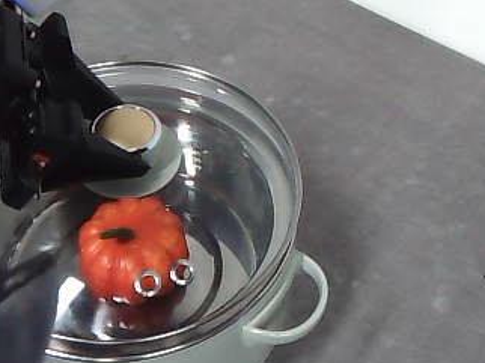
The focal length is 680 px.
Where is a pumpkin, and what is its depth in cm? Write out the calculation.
Pixel: (131, 247)
Endpoints: (128, 200), (139, 312)
Size in pixels = √((139 - 128)² + (312 - 200)²) = 113 px
Actual size ≈ 8.4 cm
Distance from the camera = focal length × actual size / size in pixels = 680 × 8.4 / 113 = 50.5 cm
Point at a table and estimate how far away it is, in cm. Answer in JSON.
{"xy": [437, 235], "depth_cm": 65.5}
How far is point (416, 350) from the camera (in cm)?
57.0
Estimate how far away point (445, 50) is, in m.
0.854
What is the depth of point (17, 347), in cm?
10.9
